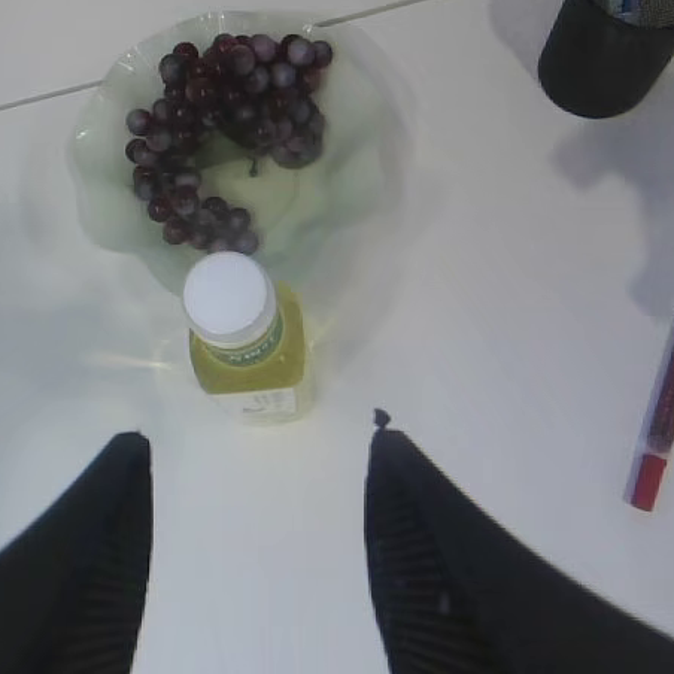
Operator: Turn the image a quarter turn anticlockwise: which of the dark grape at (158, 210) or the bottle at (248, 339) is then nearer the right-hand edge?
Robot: The bottle.
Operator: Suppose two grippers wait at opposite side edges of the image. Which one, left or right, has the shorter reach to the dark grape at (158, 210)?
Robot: Left.
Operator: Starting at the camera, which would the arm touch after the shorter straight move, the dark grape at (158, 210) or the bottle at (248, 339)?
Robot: The bottle.
